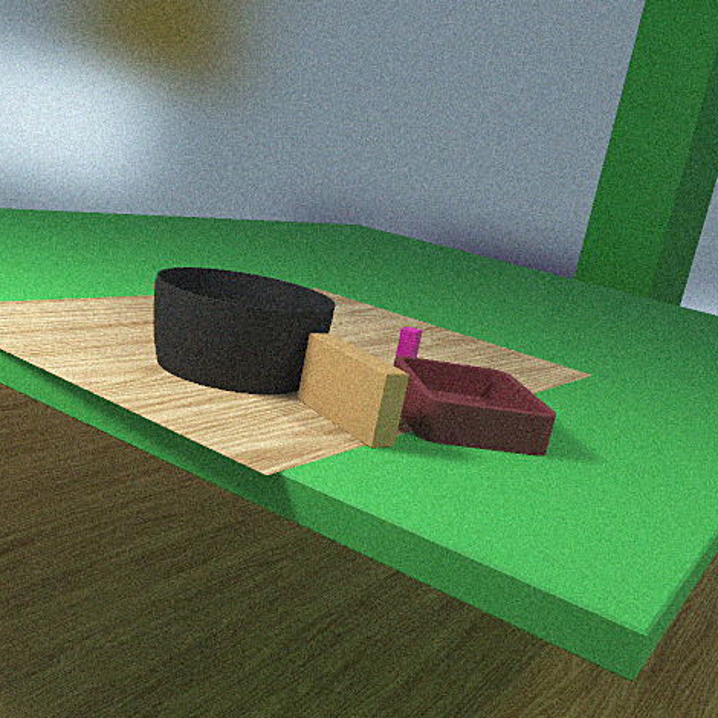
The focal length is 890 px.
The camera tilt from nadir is 76 deg.
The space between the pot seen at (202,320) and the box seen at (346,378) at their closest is 0.2 in.
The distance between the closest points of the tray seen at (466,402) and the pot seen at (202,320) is 2.5 in.
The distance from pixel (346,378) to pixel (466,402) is 6.3 in.
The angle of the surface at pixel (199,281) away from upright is 2 deg.
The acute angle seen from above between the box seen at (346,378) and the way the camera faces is 38 deg.
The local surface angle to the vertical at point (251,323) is 2 deg.
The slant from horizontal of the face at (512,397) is 90 deg.
